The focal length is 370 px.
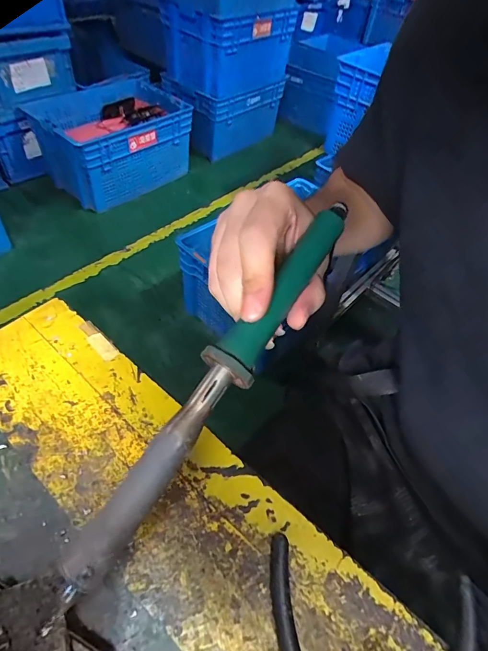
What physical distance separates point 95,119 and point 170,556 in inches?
72.49

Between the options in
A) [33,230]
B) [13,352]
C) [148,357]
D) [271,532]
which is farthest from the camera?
[33,230]

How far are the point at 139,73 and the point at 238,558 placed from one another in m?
2.02

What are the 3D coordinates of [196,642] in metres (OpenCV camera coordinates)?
(-0.024, 0.159, 0.186)

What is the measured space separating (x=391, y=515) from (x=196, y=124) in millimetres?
1785

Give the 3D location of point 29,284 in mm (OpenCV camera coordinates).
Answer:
(-810, -153, 1403)

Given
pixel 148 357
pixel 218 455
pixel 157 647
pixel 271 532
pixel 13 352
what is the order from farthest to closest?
pixel 148 357
pixel 13 352
pixel 218 455
pixel 271 532
pixel 157 647

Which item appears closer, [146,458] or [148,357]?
[146,458]

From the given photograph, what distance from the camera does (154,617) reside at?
191 millimetres

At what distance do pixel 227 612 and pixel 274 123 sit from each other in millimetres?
2251

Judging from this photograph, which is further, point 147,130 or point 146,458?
point 147,130

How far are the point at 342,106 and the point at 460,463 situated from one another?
1.37m

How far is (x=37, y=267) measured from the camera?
140.8 cm

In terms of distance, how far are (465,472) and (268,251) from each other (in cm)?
23.0

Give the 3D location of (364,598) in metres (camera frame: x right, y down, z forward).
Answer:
(0.066, 0.150, 0.203)

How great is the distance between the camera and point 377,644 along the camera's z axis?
0.19 meters

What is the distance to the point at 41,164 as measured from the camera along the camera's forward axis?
150.9 cm

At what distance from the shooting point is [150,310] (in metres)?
1.31

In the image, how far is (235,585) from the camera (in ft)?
0.66

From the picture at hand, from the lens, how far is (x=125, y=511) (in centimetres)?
18.0

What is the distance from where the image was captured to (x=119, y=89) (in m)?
1.68

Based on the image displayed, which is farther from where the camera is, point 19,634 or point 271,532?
point 271,532

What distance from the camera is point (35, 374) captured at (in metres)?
0.27
